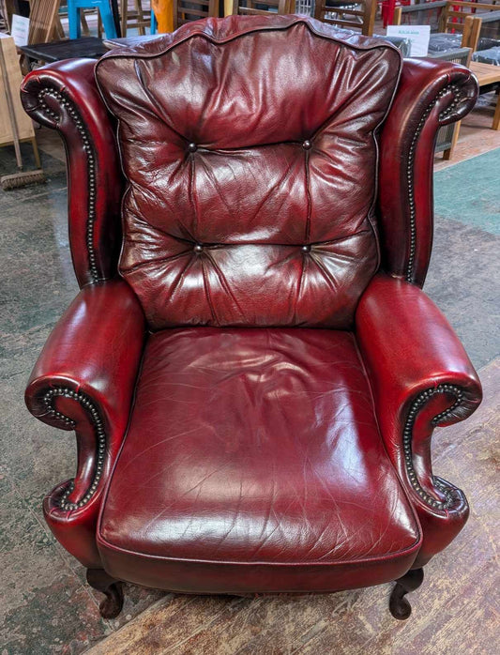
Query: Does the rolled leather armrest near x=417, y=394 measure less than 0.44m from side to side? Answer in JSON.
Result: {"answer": true}
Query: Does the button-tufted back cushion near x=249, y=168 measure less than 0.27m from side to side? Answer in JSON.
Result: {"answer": false}
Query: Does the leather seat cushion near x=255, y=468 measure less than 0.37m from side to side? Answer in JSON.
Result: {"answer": false}
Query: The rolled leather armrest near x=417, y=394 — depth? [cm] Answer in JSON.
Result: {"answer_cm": 152.7}
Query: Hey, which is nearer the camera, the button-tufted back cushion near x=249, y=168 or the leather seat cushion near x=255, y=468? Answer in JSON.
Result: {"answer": "leather seat cushion"}
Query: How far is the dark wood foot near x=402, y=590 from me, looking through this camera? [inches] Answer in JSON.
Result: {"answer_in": 66.5}
